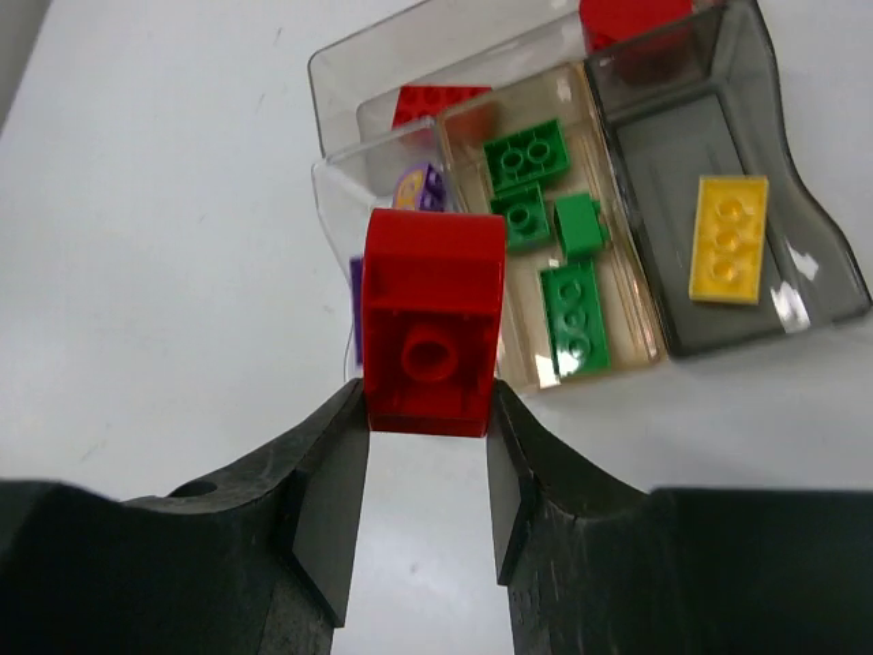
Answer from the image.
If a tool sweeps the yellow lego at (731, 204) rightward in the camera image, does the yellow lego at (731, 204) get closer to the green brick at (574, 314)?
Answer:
no
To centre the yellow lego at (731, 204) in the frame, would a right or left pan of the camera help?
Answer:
right
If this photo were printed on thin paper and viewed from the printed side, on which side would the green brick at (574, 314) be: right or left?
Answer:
right
